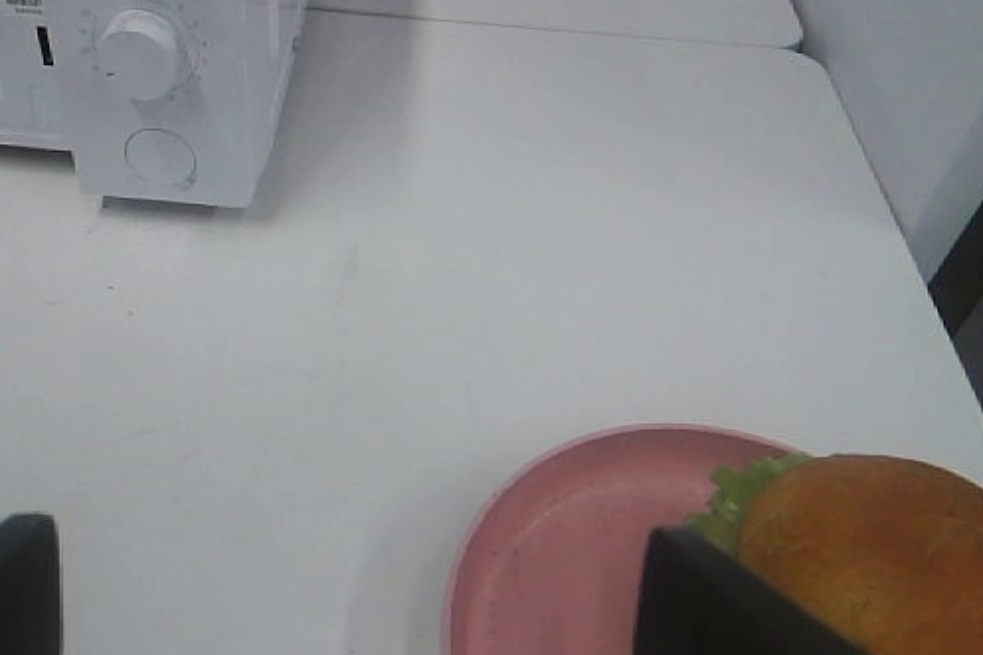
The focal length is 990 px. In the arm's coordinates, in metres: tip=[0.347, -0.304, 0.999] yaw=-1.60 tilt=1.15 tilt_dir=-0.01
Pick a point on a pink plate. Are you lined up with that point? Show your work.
Pink plate: pixel (560, 626)
Spot straight below the gripper: below the image
Offset right in the image: about 0.076 m
Offset up in the image: about 0.121 m
Image right, in the arm's axes = (cos(yaw), sin(yaw)) = (cos(-1.60), sin(-1.60)) = (-0.029, -1.000)
Image up, in the arm's axes = (-sin(yaw), cos(yaw)) = (1.000, -0.029)
Move = offset right * image right + offset up * image up = 0.076 * (-0.029, -1.000) + 0.121 * (1.000, -0.029) = (0.119, -0.080) m
New position = tip + move = (0.347, -0.304) + (0.119, -0.080) = (0.466, -0.384) m
Distance to move = sqrt(0.119^2 + (-0.080)^2) = 0.143 m
Lined up (within 0.02 m)? 0.143 >= 0.02, so no
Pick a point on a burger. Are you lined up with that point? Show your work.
Burger: pixel (885, 566)
Spot straight below the gripper: below the image
Offset right in the image: about 0.152 m
Offset up in the image: about 0.090 m
Image right, in the arm's axes = (cos(yaw), sin(yaw)) = (cos(-1.60), sin(-1.60)) = (-0.029, -1.000)
Image up, in the arm's axes = (-sin(yaw), cos(yaw)) = (1.000, -0.029)
Move = offset right * image right + offset up * image up = 0.152 * (-0.029, -1.000) + 0.090 * (1.000, -0.029) = (0.086, -0.155) m
New position = tip + move = (0.347, -0.304) + (0.086, -0.155) = (0.433, -0.459) m
Distance to move = sqrt(0.086^2 + (-0.155)^2) = 0.177 m
Lined up (within 0.02 m)? 0.177 >= 0.02, so no
